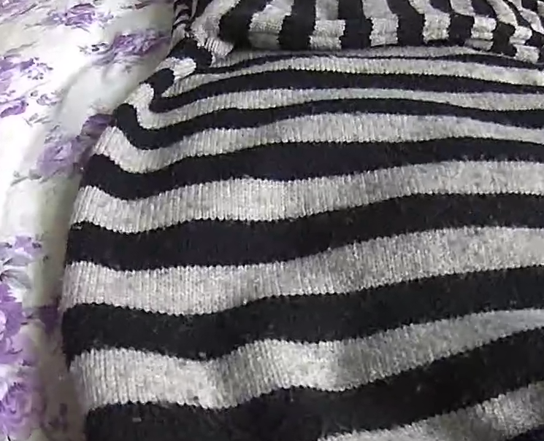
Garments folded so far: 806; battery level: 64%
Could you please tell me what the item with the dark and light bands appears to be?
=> A striped knit garment
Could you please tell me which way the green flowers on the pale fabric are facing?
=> The flowers are purple, not green.
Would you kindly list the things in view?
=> A striped knitted garment and a white fabric with purple flowers are in view.
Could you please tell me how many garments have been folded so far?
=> So far, 806 garments have been folded.
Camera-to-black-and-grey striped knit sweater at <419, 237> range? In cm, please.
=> 13
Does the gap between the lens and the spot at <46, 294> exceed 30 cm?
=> Nope.
